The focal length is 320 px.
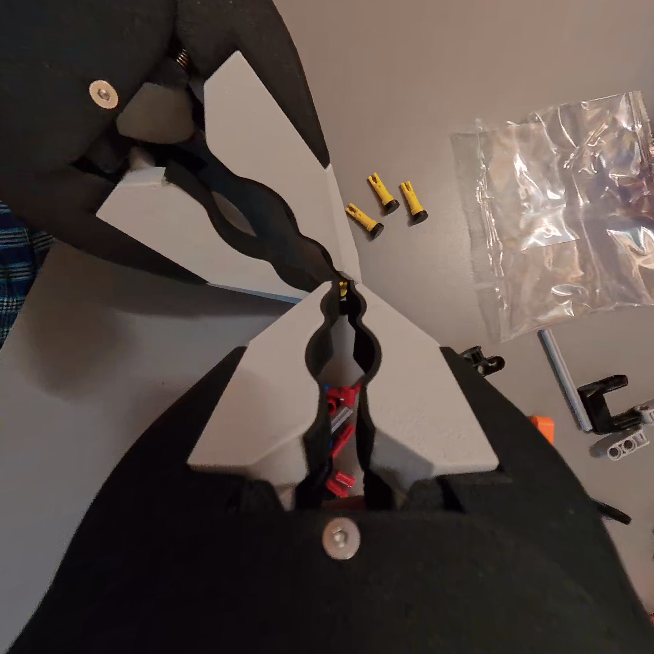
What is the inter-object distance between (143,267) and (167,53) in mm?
65

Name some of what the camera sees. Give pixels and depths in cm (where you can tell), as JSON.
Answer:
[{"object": "pale table", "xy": [480, 15], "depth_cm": 15.9}, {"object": "small yellow-and-black pin", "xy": [342, 287]}]

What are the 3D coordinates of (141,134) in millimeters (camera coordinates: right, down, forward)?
(-61, -64, 109)

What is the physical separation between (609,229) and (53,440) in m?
0.314

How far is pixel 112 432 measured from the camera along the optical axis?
182 mm

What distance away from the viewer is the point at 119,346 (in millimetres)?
180

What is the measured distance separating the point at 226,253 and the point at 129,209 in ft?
0.105

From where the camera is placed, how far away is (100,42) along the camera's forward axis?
7.6 centimetres

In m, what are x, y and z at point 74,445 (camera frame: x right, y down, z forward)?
(-0.135, 0.063, 0.184)

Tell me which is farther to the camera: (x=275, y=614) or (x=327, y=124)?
(x=327, y=124)

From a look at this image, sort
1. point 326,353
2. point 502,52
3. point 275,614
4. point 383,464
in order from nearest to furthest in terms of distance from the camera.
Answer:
point 275,614 < point 383,464 < point 326,353 < point 502,52

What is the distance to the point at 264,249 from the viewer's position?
0.133 metres

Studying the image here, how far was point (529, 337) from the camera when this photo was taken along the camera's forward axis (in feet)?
0.537

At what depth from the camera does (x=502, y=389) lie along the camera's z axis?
0.166 metres

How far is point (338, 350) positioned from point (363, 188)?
0.087 m

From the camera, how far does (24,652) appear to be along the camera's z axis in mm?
45

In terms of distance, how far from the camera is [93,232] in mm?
106
